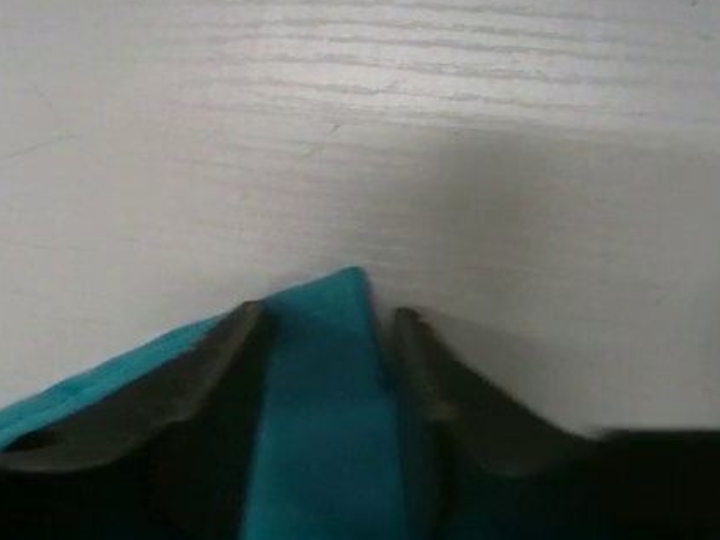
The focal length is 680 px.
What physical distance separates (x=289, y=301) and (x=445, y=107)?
0.175 feet

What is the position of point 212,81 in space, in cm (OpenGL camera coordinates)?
(-3.2, 4.1, -14.6)

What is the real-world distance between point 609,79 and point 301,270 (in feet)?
0.248

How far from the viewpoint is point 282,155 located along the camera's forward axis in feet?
0.482

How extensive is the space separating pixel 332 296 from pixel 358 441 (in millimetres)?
33

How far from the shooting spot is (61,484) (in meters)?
0.050

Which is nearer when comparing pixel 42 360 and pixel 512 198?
pixel 512 198

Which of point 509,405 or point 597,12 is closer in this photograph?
point 509,405

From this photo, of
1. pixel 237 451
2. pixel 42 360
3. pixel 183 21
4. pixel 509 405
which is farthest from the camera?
pixel 42 360

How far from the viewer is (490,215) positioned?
14.2 cm

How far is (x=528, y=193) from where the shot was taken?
140 millimetres

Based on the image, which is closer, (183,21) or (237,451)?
(237,451)

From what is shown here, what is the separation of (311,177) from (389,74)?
0.090 feet

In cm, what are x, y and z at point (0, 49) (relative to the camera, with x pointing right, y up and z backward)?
(-8.3, 5.1, -15.2)

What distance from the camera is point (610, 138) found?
0.444 ft

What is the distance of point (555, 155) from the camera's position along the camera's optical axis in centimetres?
13.8

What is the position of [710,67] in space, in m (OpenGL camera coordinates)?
(0.069, 0.040, -0.130)

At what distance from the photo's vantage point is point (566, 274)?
0.142 metres

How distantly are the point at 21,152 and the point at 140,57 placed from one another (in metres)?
0.037

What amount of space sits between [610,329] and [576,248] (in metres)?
0.019

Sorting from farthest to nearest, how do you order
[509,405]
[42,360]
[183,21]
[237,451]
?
1. [42,360]
2. [183,21]
3. [237,451]
4. [509,405]

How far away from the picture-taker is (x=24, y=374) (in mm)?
168

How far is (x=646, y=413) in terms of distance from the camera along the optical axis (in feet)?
0.475
